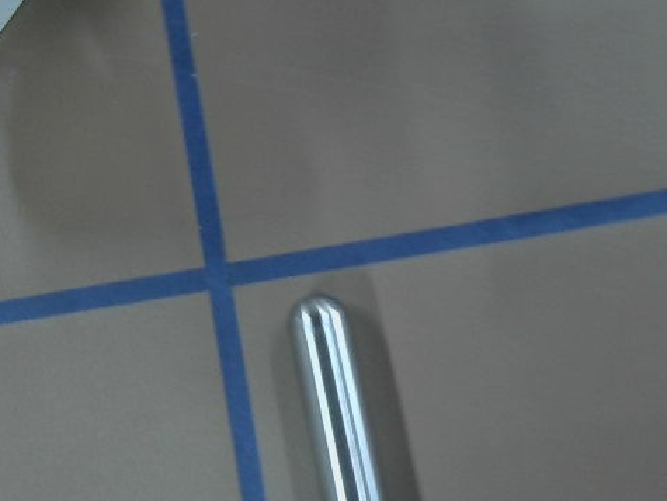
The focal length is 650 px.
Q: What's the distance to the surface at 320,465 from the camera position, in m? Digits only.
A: 0.248
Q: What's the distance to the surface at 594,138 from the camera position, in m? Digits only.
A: 0.254
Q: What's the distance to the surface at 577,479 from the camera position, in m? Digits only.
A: 0.247
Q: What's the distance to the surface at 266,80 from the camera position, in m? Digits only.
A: 0.274
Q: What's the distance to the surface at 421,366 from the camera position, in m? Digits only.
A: 0.258
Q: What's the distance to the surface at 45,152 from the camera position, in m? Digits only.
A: 0.285
